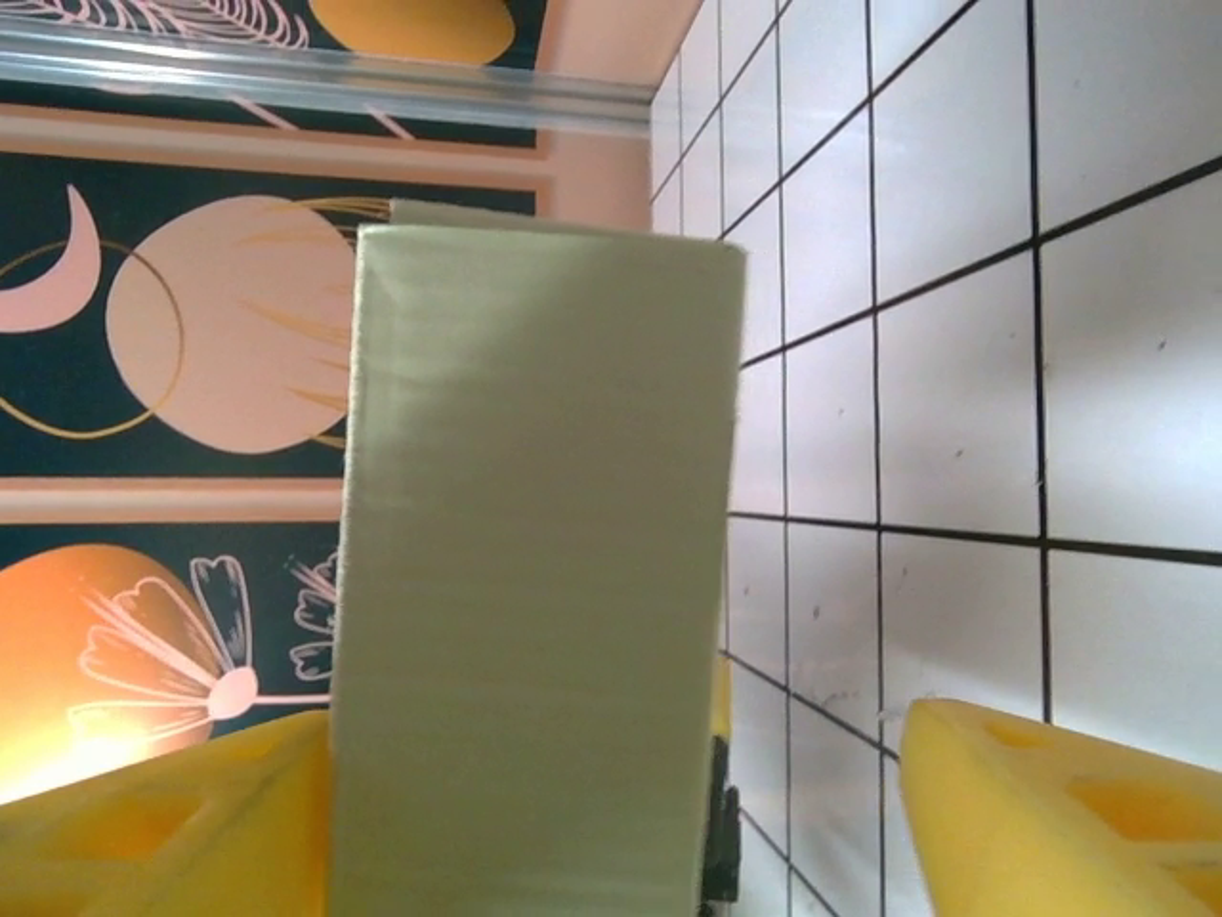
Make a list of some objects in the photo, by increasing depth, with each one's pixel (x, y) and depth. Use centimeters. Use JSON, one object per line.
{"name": "clear plastic tube", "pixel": [37, 52], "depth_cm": 69.3}
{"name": "botanical wall poster", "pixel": [121, 644], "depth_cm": 71.2}
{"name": "botanical wall poster", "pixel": [155, 319], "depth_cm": 72.7}

